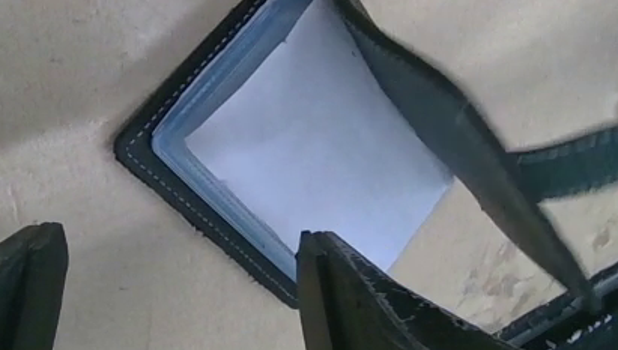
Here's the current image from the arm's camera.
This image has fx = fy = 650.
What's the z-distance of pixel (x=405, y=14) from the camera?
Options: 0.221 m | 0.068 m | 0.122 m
0.221 m
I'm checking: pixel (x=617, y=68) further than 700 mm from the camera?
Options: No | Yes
No
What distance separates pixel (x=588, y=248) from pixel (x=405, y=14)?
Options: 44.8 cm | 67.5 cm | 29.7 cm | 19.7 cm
19.7 cm
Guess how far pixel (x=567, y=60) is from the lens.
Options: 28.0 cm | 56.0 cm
28.0 cm
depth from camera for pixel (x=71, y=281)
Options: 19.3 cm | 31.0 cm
19.3 cm
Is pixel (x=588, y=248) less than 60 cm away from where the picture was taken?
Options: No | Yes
Yes
